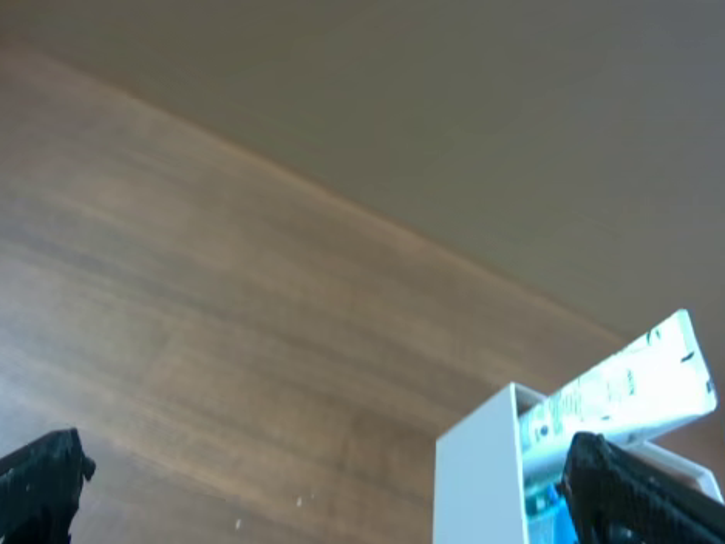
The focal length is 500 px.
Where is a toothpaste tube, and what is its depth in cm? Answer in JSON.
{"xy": [645, 391], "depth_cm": 28.3}
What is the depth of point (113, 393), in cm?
35.0
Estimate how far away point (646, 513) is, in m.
0.072
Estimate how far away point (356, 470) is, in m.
0.384
